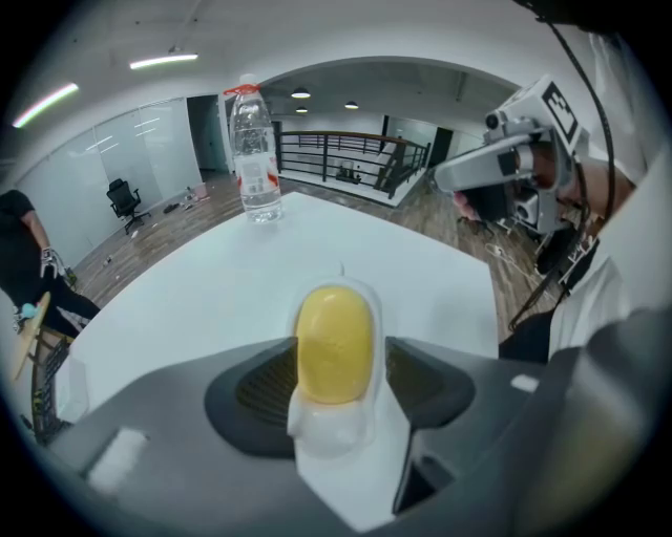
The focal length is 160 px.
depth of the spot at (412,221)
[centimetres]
203.9 cm

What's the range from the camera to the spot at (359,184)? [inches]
109.0 in

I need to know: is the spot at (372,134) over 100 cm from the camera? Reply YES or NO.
YES

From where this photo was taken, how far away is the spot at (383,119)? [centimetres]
594.5 cm

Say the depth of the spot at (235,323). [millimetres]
171 mm

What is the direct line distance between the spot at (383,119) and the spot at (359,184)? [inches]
261.1 in

